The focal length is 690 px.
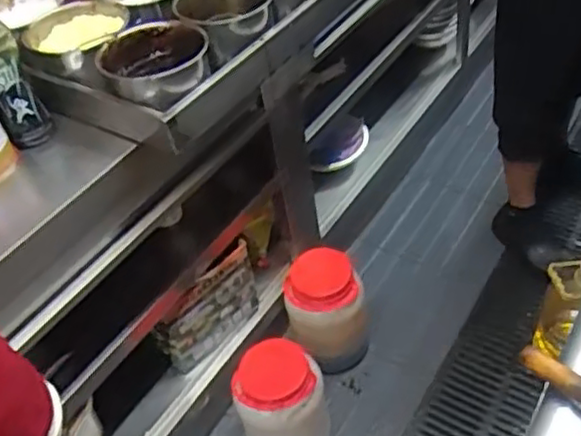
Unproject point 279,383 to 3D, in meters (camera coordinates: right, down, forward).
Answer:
(-0.019, 0.316, 1.334)

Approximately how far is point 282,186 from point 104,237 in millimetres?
584

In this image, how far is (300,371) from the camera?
1346 mm

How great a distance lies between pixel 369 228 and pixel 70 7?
113.6 centimetres

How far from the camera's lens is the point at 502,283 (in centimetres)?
183.6

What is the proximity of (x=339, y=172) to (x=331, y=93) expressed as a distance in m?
0.34

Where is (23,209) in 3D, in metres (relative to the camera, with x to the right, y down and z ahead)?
(-0.401, -0.014, 1.079)

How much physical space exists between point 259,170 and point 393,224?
70.8cm

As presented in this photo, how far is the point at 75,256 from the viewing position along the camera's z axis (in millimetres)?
1061

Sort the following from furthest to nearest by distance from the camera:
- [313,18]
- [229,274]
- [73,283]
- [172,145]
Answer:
[229,274] > [313,18] > [73,283] > [172,145]

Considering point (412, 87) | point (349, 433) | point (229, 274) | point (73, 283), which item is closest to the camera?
point (73, 283)

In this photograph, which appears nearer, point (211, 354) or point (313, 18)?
point (313, 18)

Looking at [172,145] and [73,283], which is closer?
[172,145]

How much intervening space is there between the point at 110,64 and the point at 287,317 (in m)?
0.72

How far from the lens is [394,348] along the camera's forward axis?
173.8 centimetres

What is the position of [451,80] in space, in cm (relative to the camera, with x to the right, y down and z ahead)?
(51.3, -43.8, 214.2)

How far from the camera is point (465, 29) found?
7.061ft

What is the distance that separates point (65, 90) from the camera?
42.70 inches

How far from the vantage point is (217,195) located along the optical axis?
4.786 ft

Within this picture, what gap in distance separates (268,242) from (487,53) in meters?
1.04

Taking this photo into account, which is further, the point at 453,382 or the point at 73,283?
the point at 453,382

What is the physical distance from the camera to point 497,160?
1951 millimetres

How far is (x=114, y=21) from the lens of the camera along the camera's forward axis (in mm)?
1169
